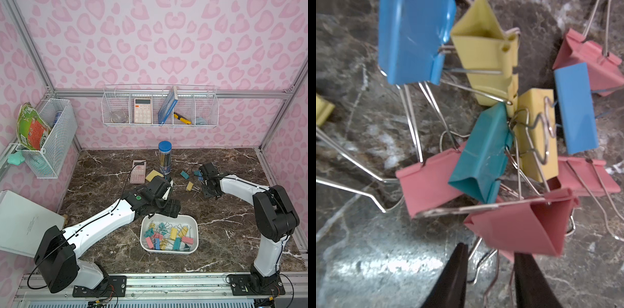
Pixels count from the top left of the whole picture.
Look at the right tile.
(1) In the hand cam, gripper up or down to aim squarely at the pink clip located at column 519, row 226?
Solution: Up, as the camera sees it.
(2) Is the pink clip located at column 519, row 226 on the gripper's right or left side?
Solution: Right, no doubt.
